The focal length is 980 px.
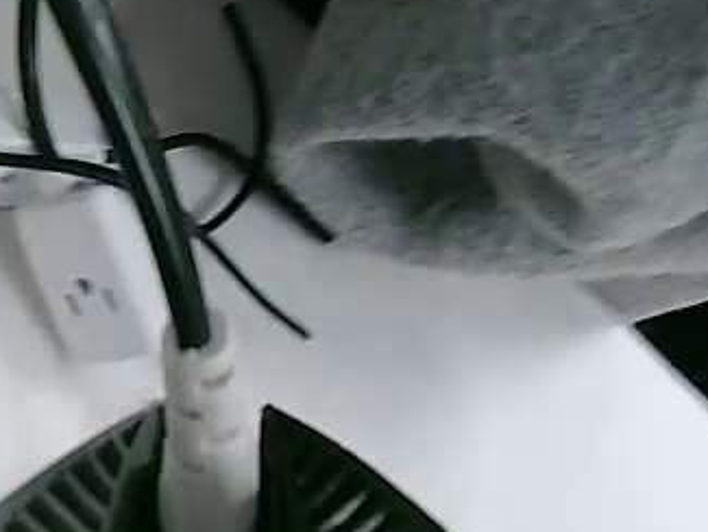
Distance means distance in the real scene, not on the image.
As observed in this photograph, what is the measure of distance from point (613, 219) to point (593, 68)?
4.7cm

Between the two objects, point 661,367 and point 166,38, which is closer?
point 166,38

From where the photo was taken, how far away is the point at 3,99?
27.0 cm

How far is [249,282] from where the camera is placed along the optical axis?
0.342m

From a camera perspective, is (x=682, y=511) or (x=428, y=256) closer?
(x=428, y=256)

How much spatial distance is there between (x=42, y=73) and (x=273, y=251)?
0.105 meters

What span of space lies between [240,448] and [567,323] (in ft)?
1.370

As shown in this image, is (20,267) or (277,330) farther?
(277,330)

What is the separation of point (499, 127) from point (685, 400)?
34.8 cm

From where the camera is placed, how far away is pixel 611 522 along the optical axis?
1.548 ft

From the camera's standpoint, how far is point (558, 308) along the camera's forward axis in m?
0.518

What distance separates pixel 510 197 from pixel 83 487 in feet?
0.826

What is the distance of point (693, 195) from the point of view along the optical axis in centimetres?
30.6

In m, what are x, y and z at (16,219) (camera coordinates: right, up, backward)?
(-0.096, 0.013, -0.271)

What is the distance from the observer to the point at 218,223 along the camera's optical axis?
1.117 ft

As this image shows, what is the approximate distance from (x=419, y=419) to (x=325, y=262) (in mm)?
72

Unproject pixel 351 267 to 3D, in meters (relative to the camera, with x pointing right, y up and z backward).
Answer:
(-0.001, 0.000, -0.396)

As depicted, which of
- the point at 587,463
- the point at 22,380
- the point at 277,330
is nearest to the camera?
the point at 22,380

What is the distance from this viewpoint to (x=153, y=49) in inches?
13.93

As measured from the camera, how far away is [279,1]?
426mm

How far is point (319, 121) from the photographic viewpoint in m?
0.305

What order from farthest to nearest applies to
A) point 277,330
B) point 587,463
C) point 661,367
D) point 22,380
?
1. point 661,367
2. point 587,463
3. point 277,330
4. point 22,380

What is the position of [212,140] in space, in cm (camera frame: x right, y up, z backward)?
(-5.1, 4.6, -35.4)
